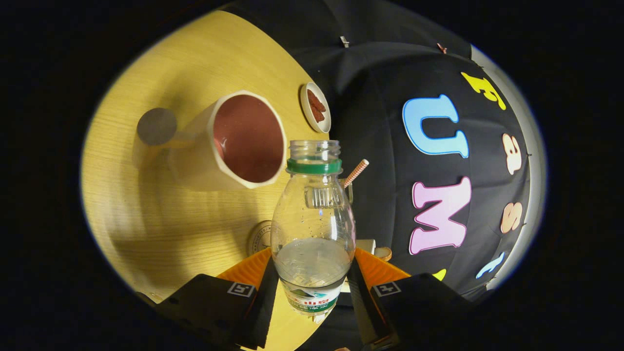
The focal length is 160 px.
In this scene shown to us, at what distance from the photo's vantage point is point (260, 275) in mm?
83

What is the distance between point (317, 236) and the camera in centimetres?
8.7

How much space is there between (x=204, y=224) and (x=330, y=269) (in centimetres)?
17.5

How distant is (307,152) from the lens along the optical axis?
0.085m

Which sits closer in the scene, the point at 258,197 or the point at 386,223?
the point at 258,197

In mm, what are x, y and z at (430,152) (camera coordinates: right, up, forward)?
(429, 127, 475)

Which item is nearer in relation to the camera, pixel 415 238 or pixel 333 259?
pixel 333 259

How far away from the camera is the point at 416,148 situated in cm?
49.7

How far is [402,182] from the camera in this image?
1.705 ft

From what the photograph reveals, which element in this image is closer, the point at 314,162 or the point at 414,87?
the point at 314,162

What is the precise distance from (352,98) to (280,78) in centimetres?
37.3

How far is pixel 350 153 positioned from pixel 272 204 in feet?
1.327

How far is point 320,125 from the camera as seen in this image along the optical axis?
0.512 meters

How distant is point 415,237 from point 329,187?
2.006 ft

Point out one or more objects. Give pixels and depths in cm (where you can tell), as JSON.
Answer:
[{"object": "wooden table", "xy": [161, 220]}, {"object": "small white dish", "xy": [316, 107], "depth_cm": 46.6}, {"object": "clear plastic bottle", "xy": [313, 220]}, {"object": "cream cup", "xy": [242, 142]}, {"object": "striped paper straw", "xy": [356, 173]}, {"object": "round pale disc", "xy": [260, 238], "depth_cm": 25.2}]

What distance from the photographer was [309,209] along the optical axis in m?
0.088

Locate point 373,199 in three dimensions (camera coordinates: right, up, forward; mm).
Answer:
(214, -73, 561)

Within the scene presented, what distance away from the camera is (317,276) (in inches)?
3.47
